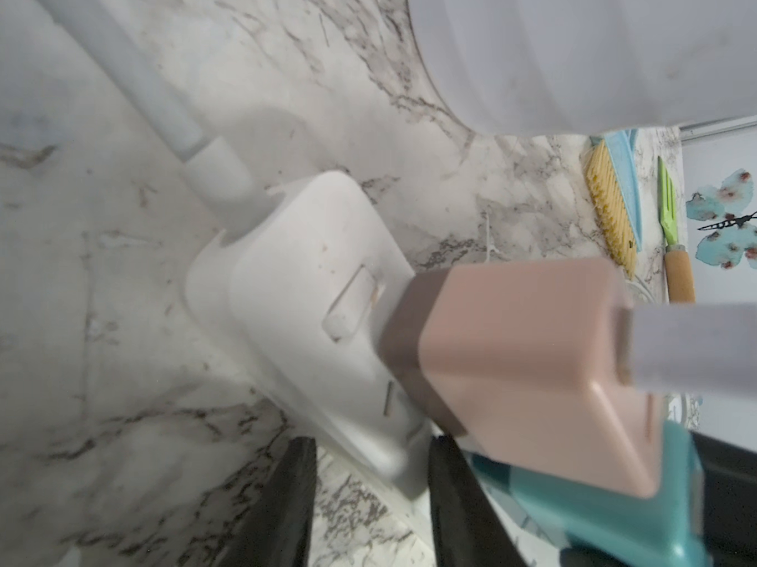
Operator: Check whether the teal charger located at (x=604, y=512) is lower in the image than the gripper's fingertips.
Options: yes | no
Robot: yes
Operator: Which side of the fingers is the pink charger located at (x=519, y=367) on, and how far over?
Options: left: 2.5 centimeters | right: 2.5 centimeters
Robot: right: 2.5 centimeters
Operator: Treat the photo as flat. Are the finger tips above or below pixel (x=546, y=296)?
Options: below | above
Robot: below
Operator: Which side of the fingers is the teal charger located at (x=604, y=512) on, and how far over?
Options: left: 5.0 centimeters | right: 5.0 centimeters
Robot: right: 5.0 centimeters
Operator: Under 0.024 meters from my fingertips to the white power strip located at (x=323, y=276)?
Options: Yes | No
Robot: No
